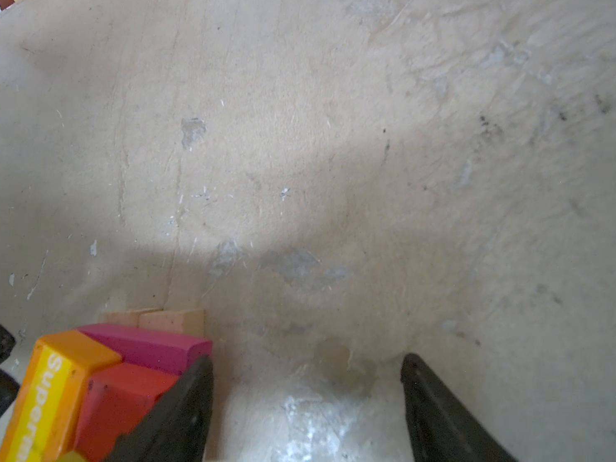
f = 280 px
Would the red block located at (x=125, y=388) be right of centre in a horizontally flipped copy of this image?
yes
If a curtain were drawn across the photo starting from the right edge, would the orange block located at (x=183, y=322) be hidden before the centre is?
no
